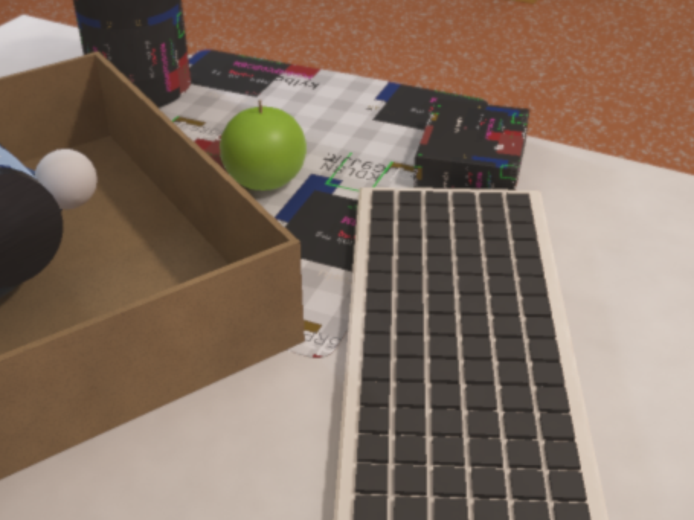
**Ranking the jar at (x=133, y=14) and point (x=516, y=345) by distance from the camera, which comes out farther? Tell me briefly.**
Probably the jar at (x=133, y=14).

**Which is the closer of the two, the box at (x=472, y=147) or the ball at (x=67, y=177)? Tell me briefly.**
The ball is closer to the camera.

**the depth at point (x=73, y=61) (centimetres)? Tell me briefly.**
Looks like 70.4 cm.

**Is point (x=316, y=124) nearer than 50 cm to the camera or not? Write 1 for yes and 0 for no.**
0

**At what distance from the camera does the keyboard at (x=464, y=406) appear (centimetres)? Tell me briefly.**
Depth: 50.1 cm.

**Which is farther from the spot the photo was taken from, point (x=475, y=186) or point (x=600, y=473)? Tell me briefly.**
Point (x=475, y=186) lies farther out.

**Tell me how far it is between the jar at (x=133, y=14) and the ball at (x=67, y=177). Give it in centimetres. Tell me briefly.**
That's roughly 22.1 cm.

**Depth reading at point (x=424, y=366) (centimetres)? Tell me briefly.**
Around 52.1 cm.

